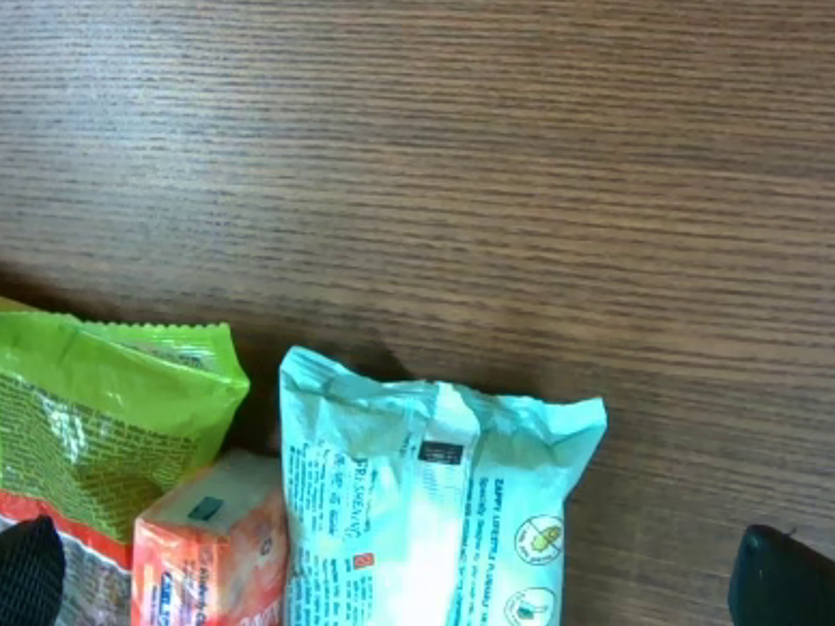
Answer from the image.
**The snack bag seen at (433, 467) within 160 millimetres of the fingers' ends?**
yep

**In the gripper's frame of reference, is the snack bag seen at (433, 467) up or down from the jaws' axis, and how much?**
31 millimetres down

